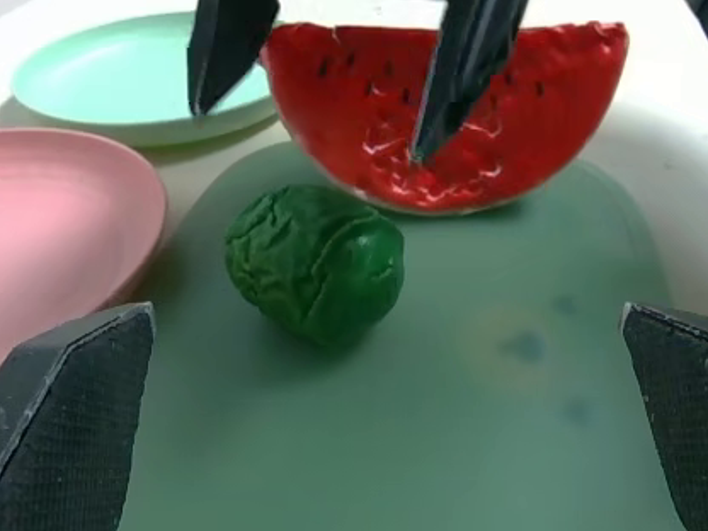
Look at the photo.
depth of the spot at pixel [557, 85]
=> About 11 inches.
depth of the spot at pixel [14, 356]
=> About 3 inches.
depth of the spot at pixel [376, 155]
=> About 12 inches.
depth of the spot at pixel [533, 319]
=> About 10 inches.
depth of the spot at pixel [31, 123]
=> About 17 inches.
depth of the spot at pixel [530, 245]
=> About 11 inches.
